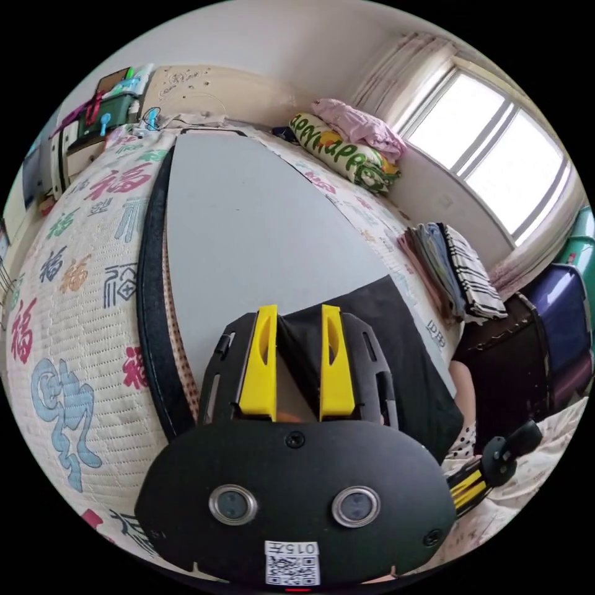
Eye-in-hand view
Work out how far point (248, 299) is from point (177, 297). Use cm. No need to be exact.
9 centimetres.
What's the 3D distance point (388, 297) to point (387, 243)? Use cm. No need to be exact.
38 centimetres.
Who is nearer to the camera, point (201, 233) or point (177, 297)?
Point (177, 297).
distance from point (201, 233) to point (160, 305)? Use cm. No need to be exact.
13 centimetres.
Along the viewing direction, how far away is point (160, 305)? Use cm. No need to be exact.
17 centimetres.
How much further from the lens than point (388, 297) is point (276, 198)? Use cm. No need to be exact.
8 centimetres.
